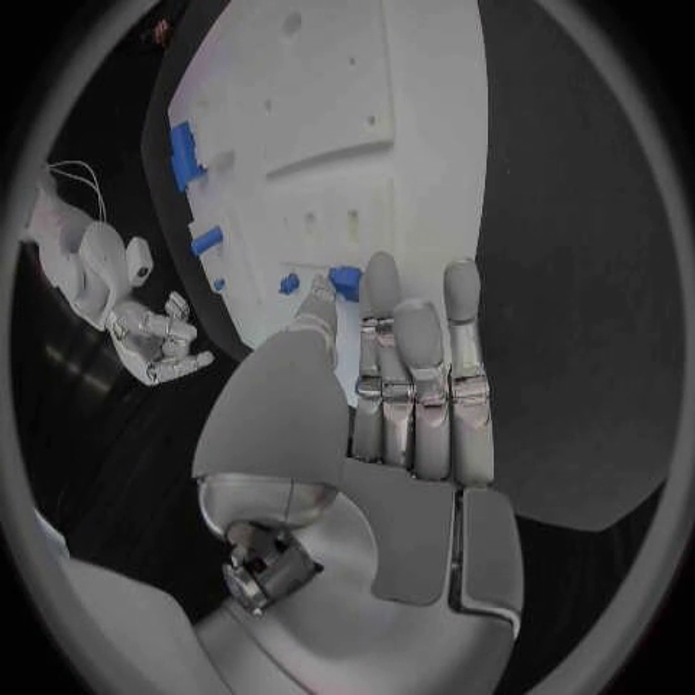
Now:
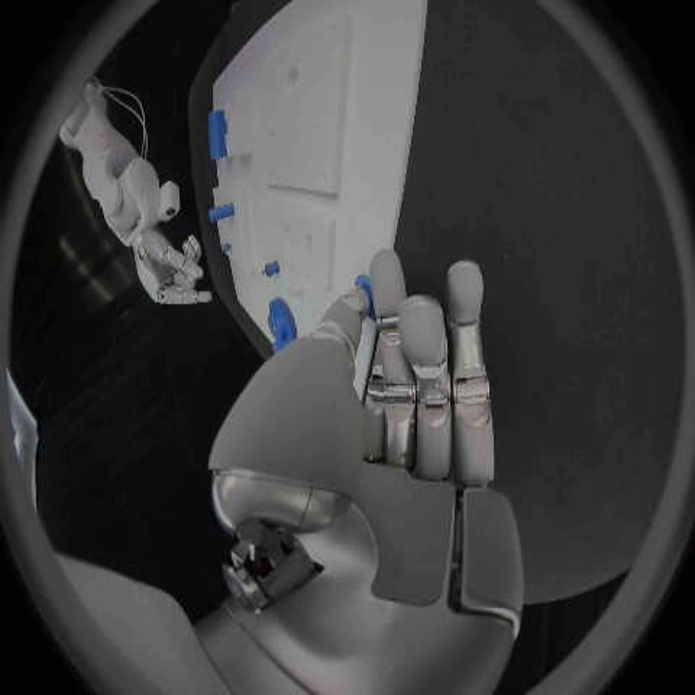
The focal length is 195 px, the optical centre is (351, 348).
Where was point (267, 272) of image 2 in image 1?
[284, 290]
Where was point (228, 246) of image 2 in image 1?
[220, 283]
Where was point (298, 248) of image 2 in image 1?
[333, 237]
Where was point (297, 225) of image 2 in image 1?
[327, 206]
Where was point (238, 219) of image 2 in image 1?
[228, 243]
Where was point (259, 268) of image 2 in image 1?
[269, 291]
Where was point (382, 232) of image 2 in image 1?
[468, 178]
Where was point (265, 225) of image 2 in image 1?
[270, 231]
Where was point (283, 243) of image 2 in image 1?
[302, 244]
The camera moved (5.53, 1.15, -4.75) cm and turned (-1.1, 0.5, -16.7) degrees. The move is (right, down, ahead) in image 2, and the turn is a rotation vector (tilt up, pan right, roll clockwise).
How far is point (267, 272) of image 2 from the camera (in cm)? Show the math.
In image 1: (284, 290)
Lens distortion: too large to triangulate
Depth ≈ 21.7 cm
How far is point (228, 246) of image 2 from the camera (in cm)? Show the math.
In image 1: (220, 283)
Lens distortion: too large to triangulate
Depth ≈ 28.2 cm
